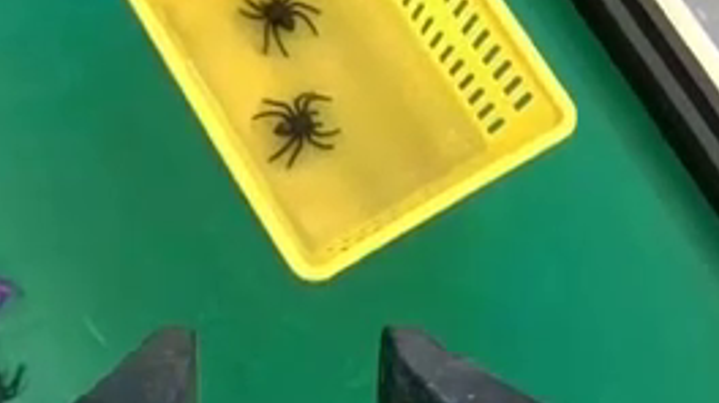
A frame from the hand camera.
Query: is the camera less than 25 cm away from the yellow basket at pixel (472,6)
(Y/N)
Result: N
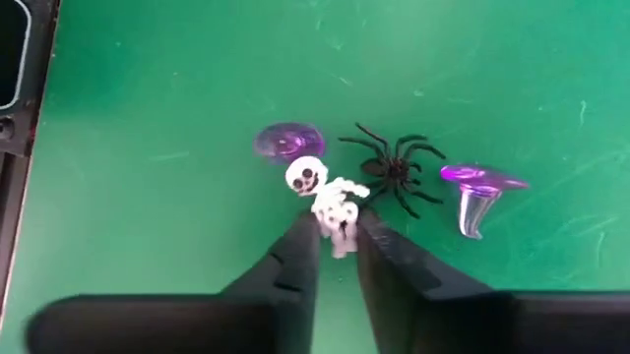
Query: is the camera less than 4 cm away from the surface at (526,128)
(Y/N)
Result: N
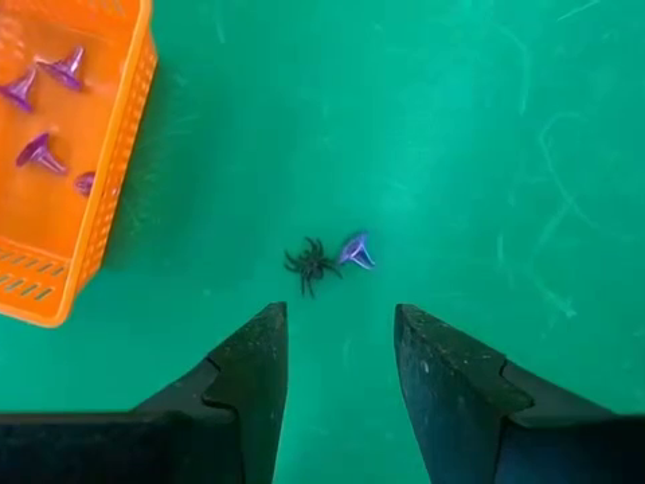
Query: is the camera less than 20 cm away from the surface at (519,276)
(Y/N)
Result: N
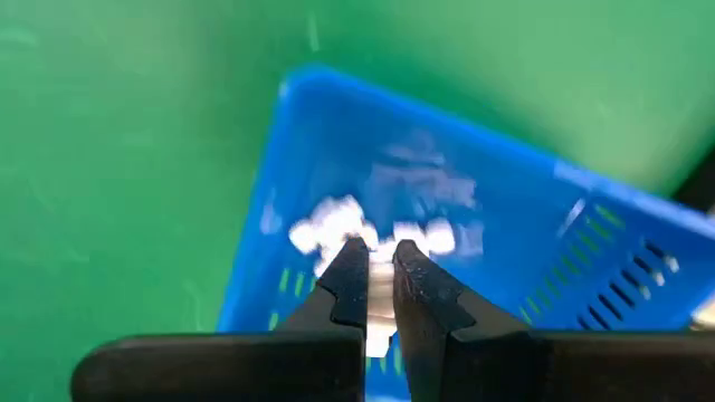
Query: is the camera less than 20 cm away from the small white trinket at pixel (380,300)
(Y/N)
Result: Y
